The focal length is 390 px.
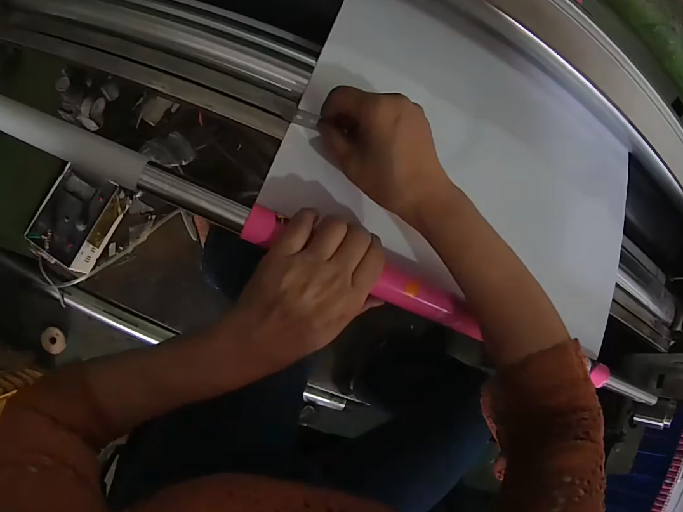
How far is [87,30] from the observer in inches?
10.75

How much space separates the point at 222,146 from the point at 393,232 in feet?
2.276

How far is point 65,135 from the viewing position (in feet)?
0.810

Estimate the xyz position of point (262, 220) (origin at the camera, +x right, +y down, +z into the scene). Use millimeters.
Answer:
(-57, -26, 276)

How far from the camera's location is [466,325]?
335 millimetres

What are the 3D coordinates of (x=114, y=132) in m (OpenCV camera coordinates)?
(-0.558, -0.308, 0.816)

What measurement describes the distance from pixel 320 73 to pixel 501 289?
0.240 metres

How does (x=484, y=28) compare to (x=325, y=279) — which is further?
(x=484, y=28)

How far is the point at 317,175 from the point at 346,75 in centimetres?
10.3

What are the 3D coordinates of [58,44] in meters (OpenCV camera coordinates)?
(-0.267, -0.209, 0.264)

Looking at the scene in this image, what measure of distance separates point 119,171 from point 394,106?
21.0cm

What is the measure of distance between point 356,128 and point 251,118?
0.101 metres

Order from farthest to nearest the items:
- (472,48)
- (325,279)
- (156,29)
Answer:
1. (472,48)
2. (156,29)
3. (325,279)

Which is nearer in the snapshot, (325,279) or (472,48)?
(325,279)

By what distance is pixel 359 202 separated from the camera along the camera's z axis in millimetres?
336

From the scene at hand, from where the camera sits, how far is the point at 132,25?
11.43 inches

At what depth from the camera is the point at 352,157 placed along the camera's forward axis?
0.283 m

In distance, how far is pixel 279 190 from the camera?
315 millimetres

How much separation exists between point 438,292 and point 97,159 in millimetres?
291

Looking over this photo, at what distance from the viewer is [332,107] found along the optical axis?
29.0cm

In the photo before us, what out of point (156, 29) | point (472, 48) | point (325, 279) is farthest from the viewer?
point (472, 48)

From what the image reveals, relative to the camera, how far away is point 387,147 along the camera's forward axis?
26.5 centimetres
